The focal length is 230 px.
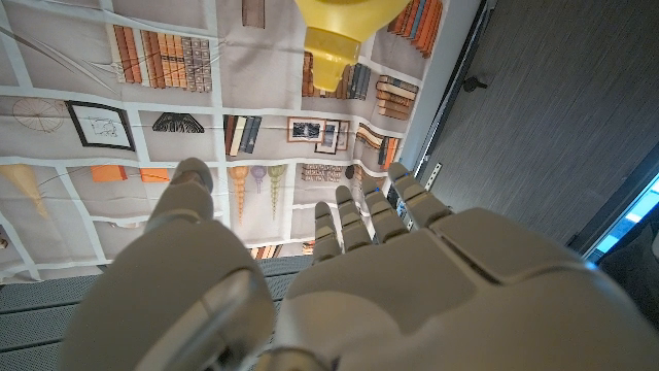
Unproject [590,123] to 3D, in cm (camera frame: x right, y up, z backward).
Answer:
(118.7, 27.8, -102.3)

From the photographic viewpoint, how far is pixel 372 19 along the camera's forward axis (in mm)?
139

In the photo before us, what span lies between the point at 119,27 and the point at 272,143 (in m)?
0.38

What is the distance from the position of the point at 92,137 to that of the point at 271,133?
0.41 m

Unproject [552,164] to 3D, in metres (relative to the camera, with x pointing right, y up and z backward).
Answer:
(1.133, 0.122, -1.140)

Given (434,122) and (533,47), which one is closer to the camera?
(533,47)

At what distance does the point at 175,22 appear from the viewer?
0.49 m

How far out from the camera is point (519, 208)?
1.26 meters

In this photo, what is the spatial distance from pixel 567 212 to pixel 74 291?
260.4 cm

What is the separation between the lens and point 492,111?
1.39 metres

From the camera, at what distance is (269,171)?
0.72 m

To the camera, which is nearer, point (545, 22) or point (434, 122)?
point (545, 22)

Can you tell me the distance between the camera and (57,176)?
53.6cm

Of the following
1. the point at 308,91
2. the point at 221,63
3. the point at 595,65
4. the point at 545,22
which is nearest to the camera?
the point at 221,63

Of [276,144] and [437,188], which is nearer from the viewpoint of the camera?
[276,144]

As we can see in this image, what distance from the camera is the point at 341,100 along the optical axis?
27.29 inches

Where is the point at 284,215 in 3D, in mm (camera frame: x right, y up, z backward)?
(-142, -81, -818)

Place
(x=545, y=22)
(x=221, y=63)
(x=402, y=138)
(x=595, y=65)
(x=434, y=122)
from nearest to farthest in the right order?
(x=221, y=63) → (x=402, y=138) → (x=595, y=65) → (x=545, y=22) → (x=434, y=122)

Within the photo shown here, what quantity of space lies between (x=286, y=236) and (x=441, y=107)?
147.9 cm

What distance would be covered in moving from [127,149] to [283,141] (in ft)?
1.27

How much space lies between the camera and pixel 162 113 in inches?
21.80

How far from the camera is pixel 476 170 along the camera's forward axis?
1.48 m

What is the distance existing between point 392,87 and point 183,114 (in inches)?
22.62
